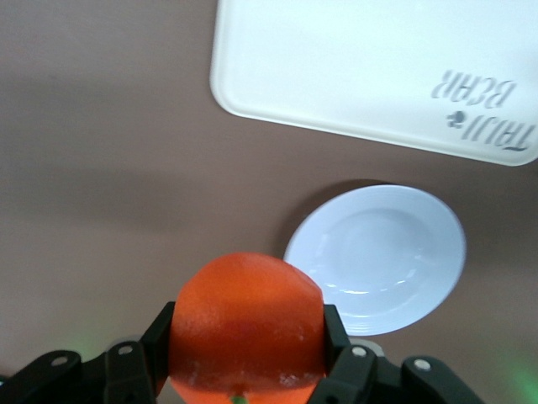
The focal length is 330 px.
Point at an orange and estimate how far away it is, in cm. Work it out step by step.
Position in the image: (246, 311)
Edge pixels: (171, 328), (324, 328)
Size in pixels = 324 − 171 = 153 px
Physical size ≈ 6.1 cm
Distance = focal length × physical size / size in pixels = 330 × 6.1 / 153 = 13.2 cm
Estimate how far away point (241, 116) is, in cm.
34.6
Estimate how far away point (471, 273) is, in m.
0.443
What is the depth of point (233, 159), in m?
0.371
